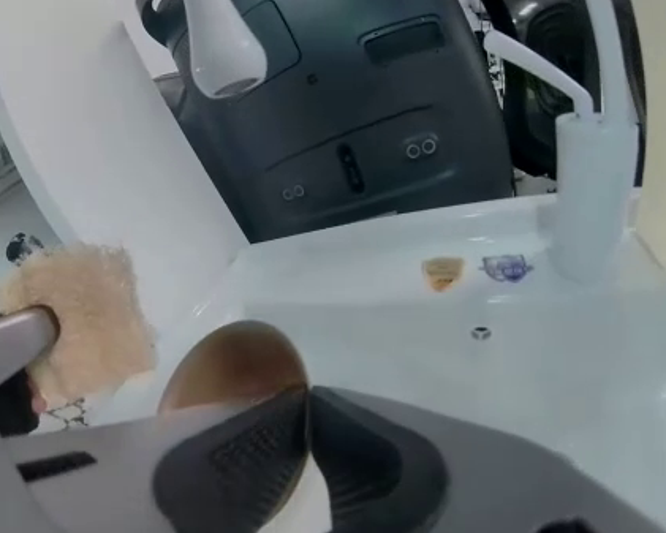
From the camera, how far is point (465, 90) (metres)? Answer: 0.290 metres.
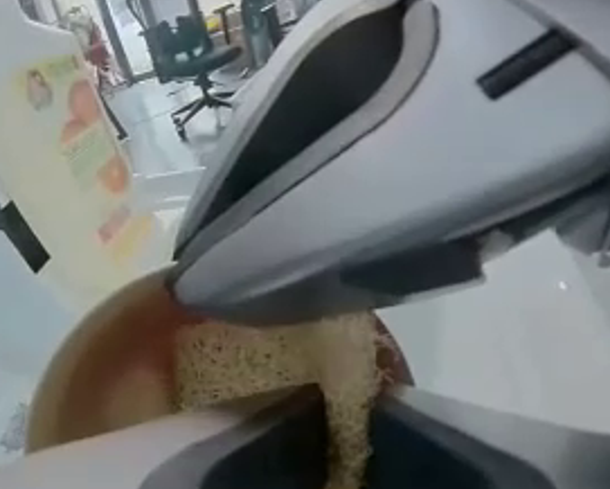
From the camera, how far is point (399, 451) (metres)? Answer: 0.062 metres.
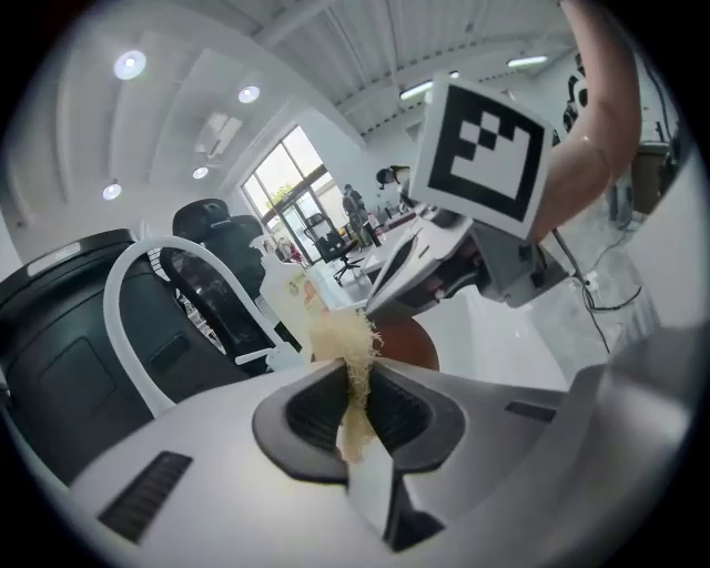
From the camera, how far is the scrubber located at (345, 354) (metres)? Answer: 0.095 metres.
